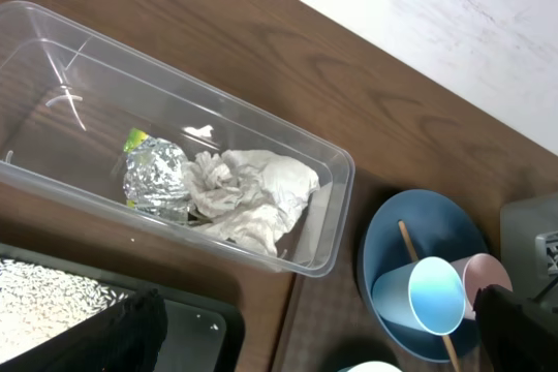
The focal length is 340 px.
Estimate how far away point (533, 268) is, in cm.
47.7
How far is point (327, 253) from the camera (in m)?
0.310
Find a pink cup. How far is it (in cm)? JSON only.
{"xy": [479, 269], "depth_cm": 38.6}
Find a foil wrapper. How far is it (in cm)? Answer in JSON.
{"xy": [154, 189], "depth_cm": 32.5}
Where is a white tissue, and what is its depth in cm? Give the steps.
Pixel: (250, 186)
Edges: (183, 172), (300, 214)
Size in the image = sqrt((300 - 183)**2 + (214 - 172)**2) = 124 px
Actual size ~ 13.3 cm
Distance = focal length * actual size / size in the image = 340 * 13.3 / 124 = 36.5 cm
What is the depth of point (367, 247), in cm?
41.1
